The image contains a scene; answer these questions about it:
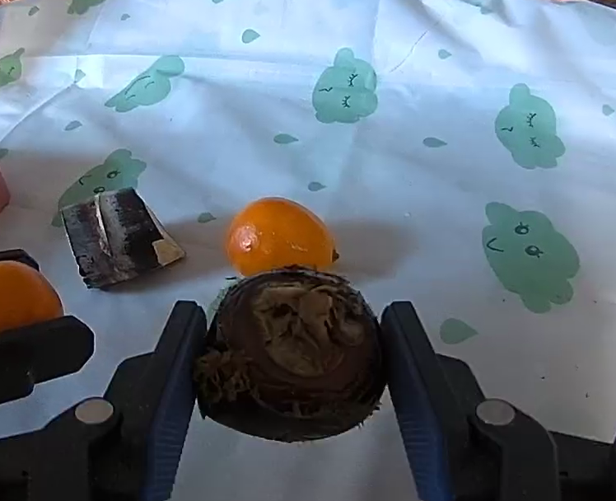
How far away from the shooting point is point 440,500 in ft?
0.23

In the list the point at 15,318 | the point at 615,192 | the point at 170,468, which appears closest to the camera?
the point at 170,468

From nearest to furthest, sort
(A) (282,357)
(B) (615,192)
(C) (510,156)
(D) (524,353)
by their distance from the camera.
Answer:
(A) (282,357) → (D) (524,353) → (B) (615,192) → (C) (510,156)

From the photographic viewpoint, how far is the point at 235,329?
0.11m

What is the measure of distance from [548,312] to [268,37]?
0.27 meters

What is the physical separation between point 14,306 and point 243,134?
19.0 cm

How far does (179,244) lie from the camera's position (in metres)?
0.23

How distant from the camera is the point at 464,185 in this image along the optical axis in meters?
0.25

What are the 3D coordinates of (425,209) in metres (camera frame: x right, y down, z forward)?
(0.055, -0.018, 0.234)

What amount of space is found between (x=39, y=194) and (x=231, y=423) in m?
0.22

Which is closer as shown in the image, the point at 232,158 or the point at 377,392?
the point at 377,392

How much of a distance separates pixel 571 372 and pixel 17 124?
1.224ft

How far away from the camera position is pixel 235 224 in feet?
0.65

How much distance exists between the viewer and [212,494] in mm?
143

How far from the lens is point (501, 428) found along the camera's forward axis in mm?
76

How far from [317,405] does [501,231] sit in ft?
0.49

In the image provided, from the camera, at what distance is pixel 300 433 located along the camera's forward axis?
0.10 meters

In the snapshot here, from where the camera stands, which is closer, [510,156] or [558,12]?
[510,156]

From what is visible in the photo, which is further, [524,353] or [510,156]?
[510,156]

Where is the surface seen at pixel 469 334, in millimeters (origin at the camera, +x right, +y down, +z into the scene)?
(60, 32, 182)

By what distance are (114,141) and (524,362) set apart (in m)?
0.26

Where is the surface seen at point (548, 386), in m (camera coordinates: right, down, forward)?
(0.085, 0.050, 0.162)

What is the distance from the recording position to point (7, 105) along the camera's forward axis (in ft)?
1.13
